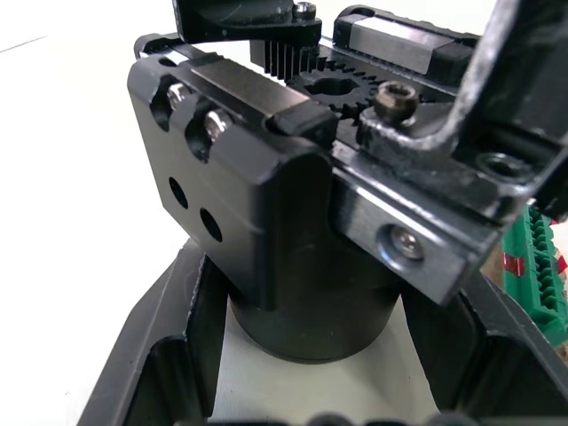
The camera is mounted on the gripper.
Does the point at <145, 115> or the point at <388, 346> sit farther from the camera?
point at <388, 346>

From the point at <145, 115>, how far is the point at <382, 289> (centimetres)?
5.6

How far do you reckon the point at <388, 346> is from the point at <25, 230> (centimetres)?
11.3

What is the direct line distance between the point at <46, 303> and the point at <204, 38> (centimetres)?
7.9

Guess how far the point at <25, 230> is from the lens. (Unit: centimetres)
10.9

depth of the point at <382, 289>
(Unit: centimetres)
7.2

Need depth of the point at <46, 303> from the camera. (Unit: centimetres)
9.3

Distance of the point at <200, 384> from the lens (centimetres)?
6.4

